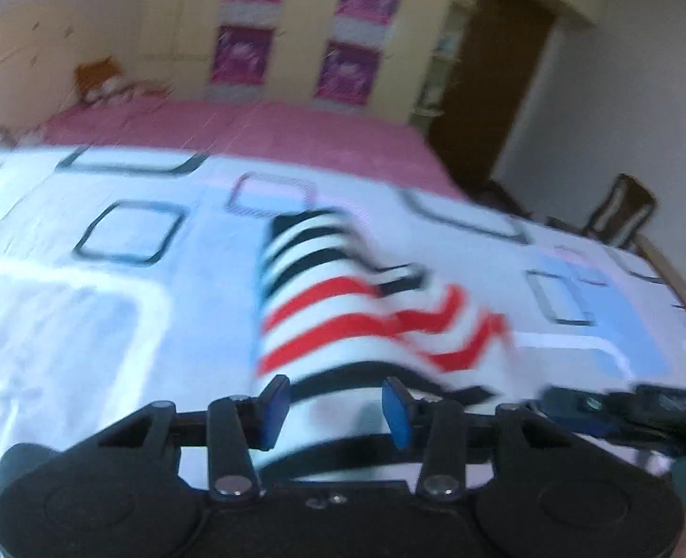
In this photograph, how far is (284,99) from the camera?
89.10 inches

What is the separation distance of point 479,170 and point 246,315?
139.76 inches

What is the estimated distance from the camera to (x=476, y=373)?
0.246 metres

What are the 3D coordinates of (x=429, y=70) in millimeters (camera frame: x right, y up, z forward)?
(718, 1739, 2502)

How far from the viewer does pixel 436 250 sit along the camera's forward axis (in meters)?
0.447

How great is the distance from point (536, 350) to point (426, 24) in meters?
2.528

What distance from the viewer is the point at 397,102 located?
2.385m

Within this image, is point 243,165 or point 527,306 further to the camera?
point 243,165

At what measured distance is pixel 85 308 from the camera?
23.7 cm

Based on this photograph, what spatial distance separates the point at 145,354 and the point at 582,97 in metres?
3.283

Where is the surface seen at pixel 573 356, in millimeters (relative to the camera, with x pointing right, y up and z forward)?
(280, -90, 354)

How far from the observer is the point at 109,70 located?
1.366 m

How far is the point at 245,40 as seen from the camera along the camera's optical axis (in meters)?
1.935

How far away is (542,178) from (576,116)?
671 mm

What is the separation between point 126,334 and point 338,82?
2.470 metres

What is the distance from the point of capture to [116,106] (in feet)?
4.546

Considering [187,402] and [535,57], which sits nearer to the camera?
[187,402]

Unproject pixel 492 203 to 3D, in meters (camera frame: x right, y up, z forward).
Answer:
(1.362, 0.700, 2.968)

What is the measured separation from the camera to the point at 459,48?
243.1cm

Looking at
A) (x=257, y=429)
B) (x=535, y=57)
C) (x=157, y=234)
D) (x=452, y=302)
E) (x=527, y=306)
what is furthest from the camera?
(x=535, y=57)

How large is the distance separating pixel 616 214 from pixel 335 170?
200.2 centimetres

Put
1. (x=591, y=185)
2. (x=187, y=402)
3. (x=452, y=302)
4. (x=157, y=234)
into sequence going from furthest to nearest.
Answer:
(x=591, y=185) → (x=157, y=234) → (x=452, y=302) → (x=187, y=402)
